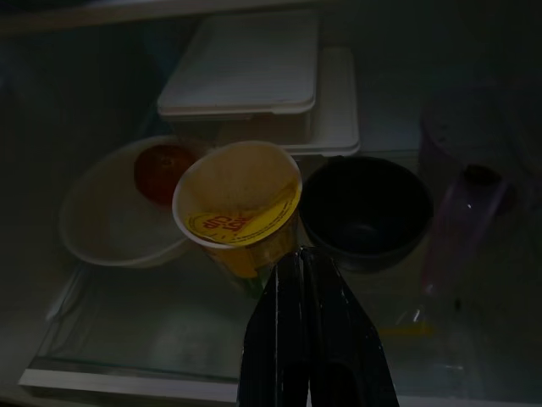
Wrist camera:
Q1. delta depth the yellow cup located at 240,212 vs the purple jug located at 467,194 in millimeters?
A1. around 44 millimeters

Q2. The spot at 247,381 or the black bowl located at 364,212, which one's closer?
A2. the spot at 247,381

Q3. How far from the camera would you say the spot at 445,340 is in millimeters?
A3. around 262 millimeters

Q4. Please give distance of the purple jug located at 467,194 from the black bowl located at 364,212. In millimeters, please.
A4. around 88 millimeters

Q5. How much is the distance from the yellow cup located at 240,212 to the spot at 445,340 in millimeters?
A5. around 188 millimeters

